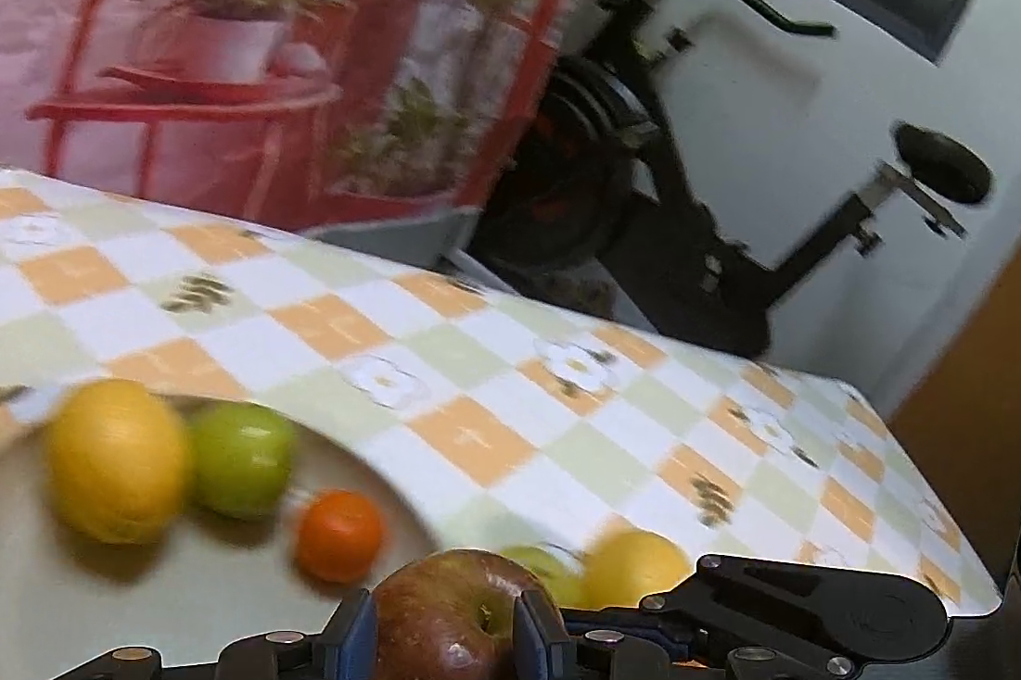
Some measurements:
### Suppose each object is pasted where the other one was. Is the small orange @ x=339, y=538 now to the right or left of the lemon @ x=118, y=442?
left

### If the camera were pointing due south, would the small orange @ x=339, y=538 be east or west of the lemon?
west

